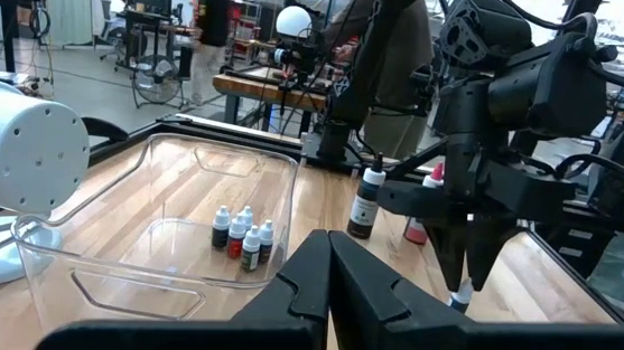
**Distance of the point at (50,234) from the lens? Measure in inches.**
About 14.0 inches.

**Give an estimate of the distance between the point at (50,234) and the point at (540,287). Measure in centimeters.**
About 58.6 centimeters.

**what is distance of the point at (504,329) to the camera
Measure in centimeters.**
About 3.5 centimeters.

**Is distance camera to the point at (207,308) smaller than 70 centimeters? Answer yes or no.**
Yes.

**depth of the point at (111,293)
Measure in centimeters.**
About 30.8 centimeters.

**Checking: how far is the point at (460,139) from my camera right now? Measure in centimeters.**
About 33.6 centimeters.

